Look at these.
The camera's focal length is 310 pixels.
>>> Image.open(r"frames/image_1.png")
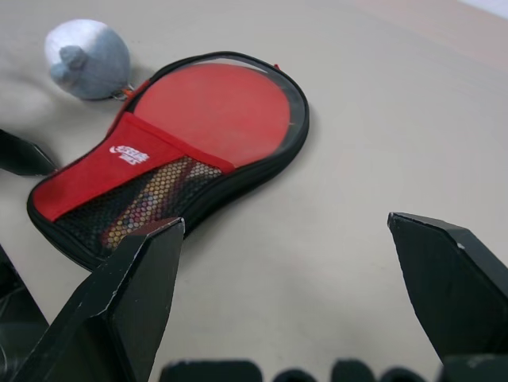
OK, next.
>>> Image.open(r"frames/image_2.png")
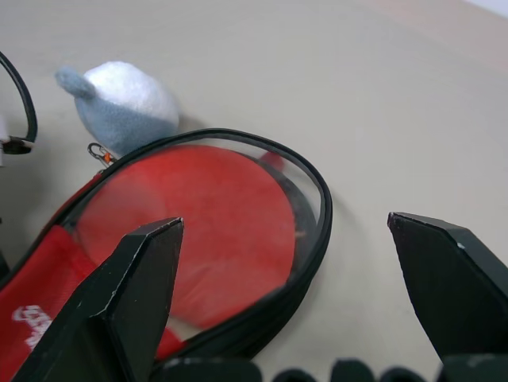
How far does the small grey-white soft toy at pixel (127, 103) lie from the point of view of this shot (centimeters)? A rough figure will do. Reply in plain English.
The range from the camera to the small grey-white soft toy at pixel (127, 103) is 23 cm.

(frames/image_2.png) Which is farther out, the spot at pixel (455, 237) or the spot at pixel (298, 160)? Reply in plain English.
Between the spot at pixel (455, 237) and the spot at pixel (298, 160), the one lying at greater depth is the spot at pixel (298, 160).

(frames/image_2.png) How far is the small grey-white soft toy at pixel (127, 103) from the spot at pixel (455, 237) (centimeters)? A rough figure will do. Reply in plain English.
The Euclidean distance from the small grey-white soft toy at pixel (127, 103) to the spot at pixel (455, 237) measures 22 cm.

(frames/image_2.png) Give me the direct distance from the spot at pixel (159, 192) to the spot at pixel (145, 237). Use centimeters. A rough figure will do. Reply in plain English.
The estimated distance from the spot at pixel (145, 237) to the spot at pixel (159, 192) is 15 cm.

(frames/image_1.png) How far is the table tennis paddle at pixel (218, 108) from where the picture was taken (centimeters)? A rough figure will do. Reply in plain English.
The table tennis paddle at pixel (218, 108) sits 30 cm from the camera.

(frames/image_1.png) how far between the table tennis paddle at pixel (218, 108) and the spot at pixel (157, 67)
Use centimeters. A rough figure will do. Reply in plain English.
In the real scene, the table tennis paddle at pixel (218, 108) and the spot at pixel (157, 67) are separated by 10 cm, point to point.

